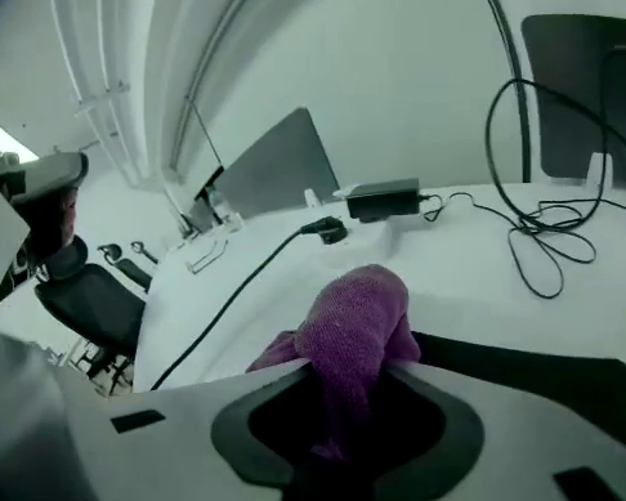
Please report the distance between the lens and point 228,262. Use a full sentence.
Answer:
The distance from the camera to point 228,262 comes out to 21 inches.
Please report the distance between the lens and the cloth at 350,331. Use a full sentence.
Answer:
The distance between the lens and the cloth at 350,331 is 3 inches.
How long would a straight line from point 228,262 to the cloth at 350,331 be? Use a full sentence.
Answer:
The direct distance between point 228,262 and the cloth at 350,331 works out to 20 inches.
Point 403,134 is how far from point 336,389? Tell me briefly.
Answer:
The Euclidean distance from point 336,389 to point 403,134 measures 26 inches.
Which has the lower depth value, point 336,389 or point 403,134? Use a full sentence.
Answer:
When point 336,389 and point 403,134 are compared by distance to the camera, the closer is point 336,389.
What distance is point 233,104 from the camera at? Use a full sentence.
Answer:
The estimated depth of point 233,104 from the camera is 38 inches.
